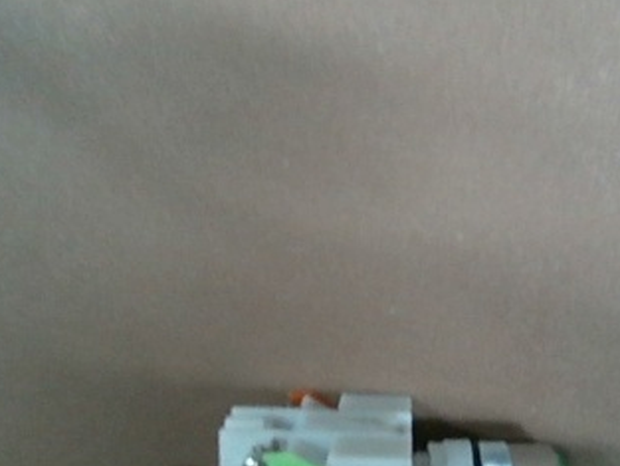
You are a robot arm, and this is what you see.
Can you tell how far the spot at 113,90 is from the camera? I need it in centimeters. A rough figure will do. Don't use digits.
fifteen centimetres
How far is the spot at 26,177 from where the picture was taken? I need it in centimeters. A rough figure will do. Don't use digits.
fifteen centimetres
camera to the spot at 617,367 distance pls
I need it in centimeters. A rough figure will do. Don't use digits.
fourteen centimetres
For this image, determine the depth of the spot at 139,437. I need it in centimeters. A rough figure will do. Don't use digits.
sixteen centimetres
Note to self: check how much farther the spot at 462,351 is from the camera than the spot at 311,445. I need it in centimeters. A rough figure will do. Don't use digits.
two centimetres
